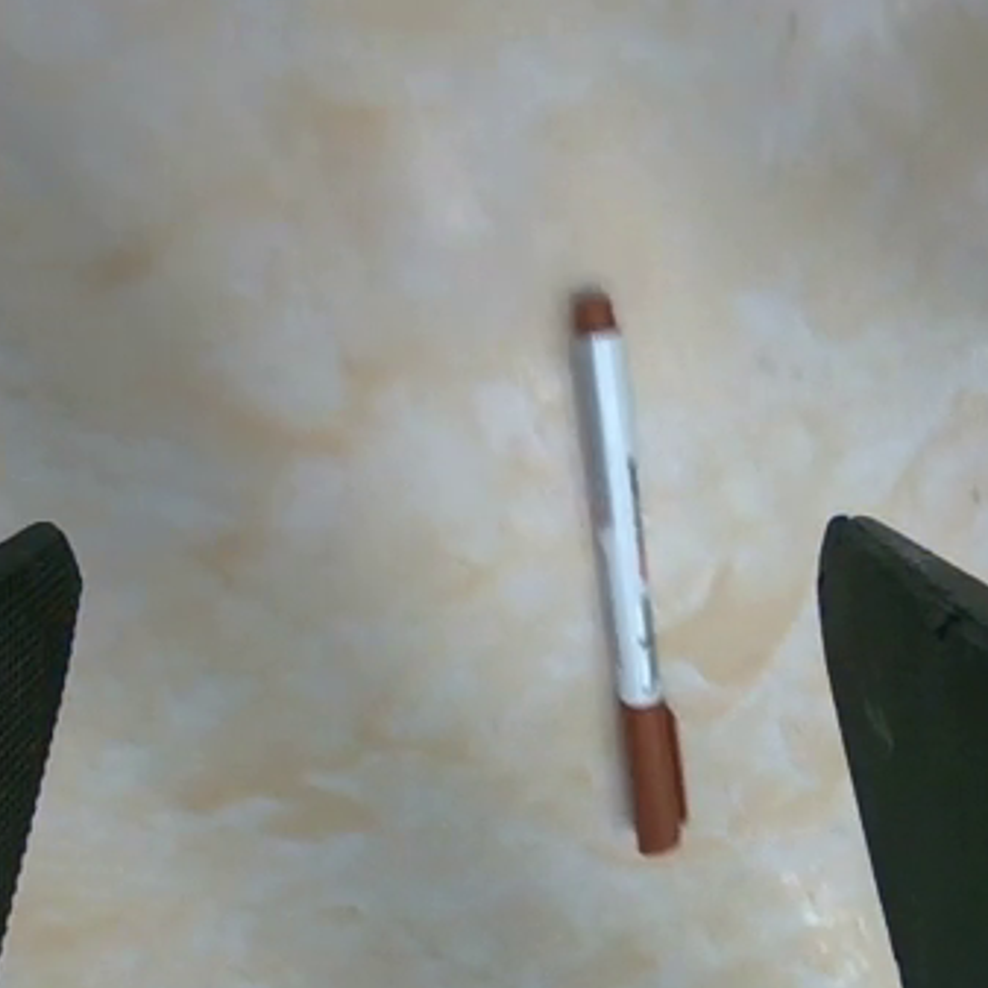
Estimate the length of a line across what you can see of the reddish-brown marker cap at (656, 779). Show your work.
Physical span ~ 3.8 cm
Endpoints: (647, 707), (665, 850)
Span in pixels = sqrt((665 - 647)**2 + (850 - 707)**2) = 144 px
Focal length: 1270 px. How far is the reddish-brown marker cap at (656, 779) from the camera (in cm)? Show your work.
Distance = focal length * physical span / span in pixels = 1270 * 3.8 / 144 = 33.5 cm
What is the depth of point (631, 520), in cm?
30.4
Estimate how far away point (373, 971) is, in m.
0.331
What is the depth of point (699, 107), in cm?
28.4
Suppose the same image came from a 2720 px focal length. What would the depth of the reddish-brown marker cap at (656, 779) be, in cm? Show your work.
Distance = focal length * physical span / span in pixels = 2720 * 3.8 / 144 = 71.8 cm
